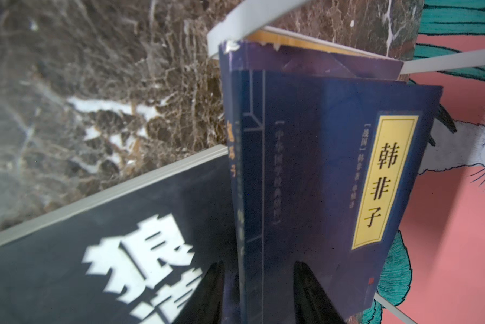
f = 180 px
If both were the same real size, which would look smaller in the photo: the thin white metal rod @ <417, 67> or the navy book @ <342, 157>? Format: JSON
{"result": "the thin white metal rod"}

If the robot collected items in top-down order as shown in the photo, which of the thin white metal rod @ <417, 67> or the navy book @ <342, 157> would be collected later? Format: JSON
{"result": "the navy book"}

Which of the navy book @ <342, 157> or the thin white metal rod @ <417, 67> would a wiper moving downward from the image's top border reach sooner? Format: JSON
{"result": "the thin white metal rod"}

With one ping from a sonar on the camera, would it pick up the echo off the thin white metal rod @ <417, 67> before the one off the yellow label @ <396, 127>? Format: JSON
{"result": "no"}

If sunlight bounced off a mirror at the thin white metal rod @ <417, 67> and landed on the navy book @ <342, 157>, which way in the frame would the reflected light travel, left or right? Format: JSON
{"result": "left"}

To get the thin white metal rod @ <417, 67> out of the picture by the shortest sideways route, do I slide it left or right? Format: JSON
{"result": "right"}

